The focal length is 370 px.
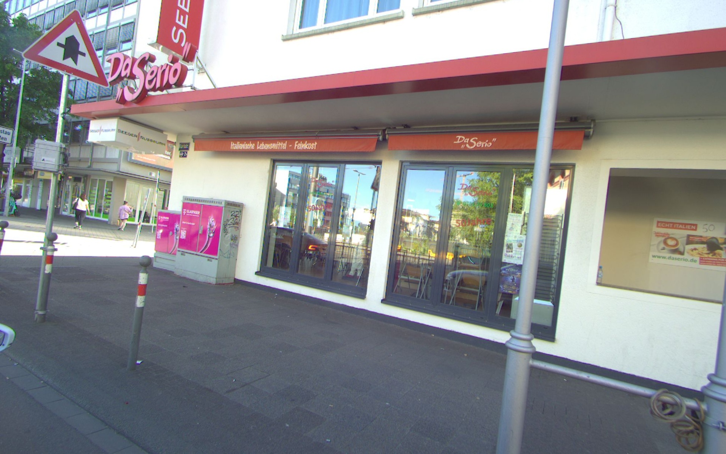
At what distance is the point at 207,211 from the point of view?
8033 millimetres

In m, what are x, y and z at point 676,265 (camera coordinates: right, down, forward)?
(5.12, 0.44, 6.12)

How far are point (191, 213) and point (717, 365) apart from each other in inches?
357

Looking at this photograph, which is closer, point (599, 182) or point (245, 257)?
point (599, 182)

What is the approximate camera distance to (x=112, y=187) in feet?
79.7

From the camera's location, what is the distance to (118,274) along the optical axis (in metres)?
7.63

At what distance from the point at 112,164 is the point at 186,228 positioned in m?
21.6

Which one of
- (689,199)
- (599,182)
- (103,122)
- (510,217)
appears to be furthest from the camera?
(103,122)

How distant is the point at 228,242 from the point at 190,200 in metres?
1.37

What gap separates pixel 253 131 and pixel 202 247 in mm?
2639

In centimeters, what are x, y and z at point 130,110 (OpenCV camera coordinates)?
(-516, -268, 822)

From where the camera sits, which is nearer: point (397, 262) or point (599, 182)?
point (599, 182)

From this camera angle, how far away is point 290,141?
716 centimetres

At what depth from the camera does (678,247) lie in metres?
6.13

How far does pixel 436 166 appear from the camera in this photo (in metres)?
6.18

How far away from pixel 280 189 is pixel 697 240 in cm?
761

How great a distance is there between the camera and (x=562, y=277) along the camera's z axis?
17.1ft

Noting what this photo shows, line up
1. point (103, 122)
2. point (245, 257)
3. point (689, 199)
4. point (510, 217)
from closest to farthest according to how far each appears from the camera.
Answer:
point (510, 217) < point (689, 199) < point (245, 257) < point (103, 122)

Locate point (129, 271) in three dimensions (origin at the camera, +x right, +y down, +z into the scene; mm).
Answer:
(-5219, 730, 8288)

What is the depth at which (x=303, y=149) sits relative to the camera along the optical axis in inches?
275

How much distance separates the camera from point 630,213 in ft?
21.3

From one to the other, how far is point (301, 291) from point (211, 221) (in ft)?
8.24

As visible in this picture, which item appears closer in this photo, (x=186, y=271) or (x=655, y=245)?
(x=655, y=245)
